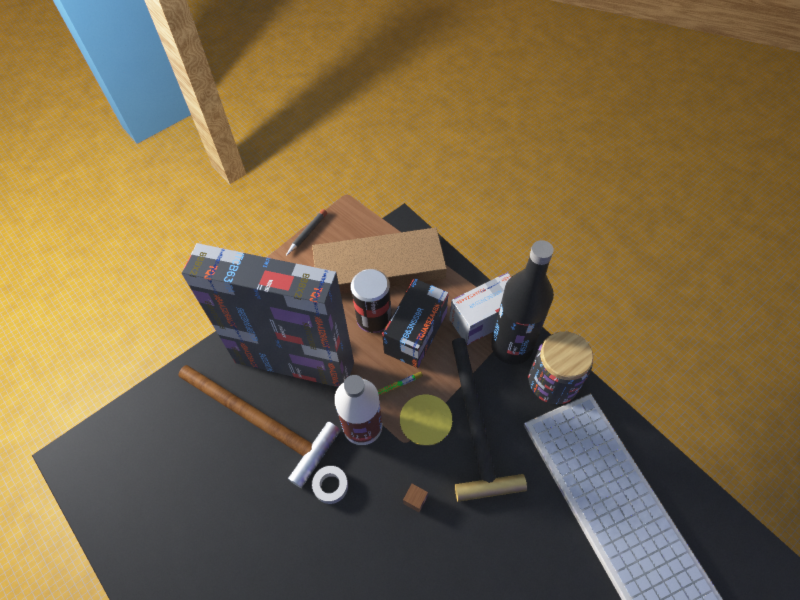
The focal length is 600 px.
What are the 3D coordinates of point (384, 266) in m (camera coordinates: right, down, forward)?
(-0.030, -0.064, 1.151)

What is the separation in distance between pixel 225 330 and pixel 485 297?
0.446 m

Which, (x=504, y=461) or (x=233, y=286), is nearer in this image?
(x=233, y=286)

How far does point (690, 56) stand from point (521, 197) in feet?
3.920

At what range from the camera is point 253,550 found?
929 mm

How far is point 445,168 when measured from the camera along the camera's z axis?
8.061ft

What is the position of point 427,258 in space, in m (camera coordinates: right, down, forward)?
(0.053, -0.080, 1.158)

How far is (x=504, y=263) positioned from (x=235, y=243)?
101.1cm

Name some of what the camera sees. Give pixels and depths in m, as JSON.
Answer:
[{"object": "box", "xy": [415, 323], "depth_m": 1.037}, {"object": "marker", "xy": [307, 230], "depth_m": 1.225}]

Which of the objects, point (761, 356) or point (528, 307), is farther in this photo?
point (761, 356)

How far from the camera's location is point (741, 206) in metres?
2.329

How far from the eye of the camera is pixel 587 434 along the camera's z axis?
0.998 m

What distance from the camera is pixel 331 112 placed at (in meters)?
2.636

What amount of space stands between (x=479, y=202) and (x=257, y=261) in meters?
1.636

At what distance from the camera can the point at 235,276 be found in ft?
2.726

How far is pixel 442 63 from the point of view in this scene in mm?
2789

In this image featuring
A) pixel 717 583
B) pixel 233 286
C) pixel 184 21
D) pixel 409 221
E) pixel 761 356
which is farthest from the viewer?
pixel 761 356

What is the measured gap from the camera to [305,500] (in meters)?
0.966
